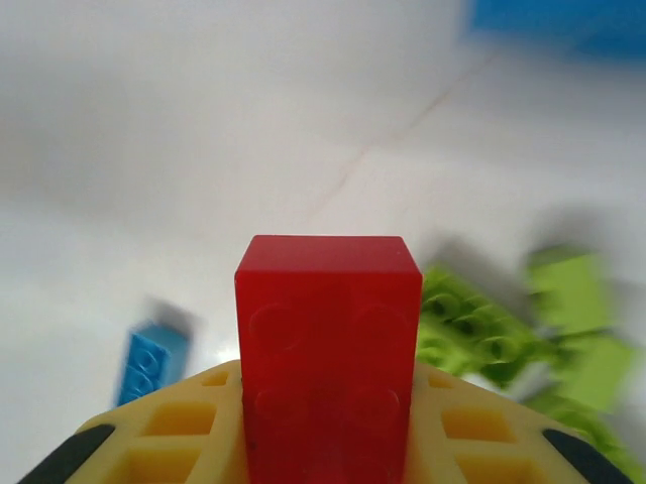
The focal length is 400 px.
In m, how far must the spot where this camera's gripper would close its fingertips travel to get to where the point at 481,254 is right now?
0.14

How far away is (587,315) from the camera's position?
16.3cm

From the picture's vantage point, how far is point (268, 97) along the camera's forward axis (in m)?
0.22

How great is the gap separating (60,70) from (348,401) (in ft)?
0.98

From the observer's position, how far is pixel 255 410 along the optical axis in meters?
0.07

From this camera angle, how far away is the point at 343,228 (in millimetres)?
221

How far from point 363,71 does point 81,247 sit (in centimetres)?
22.3

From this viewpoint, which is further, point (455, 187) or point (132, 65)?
point (132, 65)

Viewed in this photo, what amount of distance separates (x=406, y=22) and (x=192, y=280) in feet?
0.63

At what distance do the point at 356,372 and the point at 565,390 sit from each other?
149mm

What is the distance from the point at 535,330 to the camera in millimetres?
198

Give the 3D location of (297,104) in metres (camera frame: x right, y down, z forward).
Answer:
(-0.013, -0.076, 0.220)

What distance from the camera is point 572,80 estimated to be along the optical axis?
18.1cm

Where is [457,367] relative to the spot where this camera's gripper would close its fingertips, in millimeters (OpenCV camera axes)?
(62, 25, 90)

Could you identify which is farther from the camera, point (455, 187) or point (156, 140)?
point (156, 140)

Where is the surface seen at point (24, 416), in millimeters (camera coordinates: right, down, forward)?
(-236, 140, 313)

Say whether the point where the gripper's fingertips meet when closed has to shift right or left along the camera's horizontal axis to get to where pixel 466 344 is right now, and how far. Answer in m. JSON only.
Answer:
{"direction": "right", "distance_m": 0.067}

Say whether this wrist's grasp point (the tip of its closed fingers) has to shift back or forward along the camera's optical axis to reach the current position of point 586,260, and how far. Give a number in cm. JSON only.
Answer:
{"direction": "forward", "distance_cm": 6.7}

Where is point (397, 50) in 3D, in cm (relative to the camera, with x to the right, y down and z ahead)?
(3.9, -9.8, 20.1)

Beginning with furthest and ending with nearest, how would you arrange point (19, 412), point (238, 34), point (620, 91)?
point (19, 412)
point (238, 34)
point (620, 91)

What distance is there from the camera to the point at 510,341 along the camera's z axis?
18.2cm

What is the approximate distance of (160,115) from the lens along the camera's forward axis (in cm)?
24.5

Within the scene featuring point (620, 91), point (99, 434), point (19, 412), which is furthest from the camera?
point (19, 412)

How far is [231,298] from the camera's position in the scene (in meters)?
0.25

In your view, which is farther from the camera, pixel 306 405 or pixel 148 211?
pixel 148 211

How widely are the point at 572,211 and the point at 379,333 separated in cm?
16.8
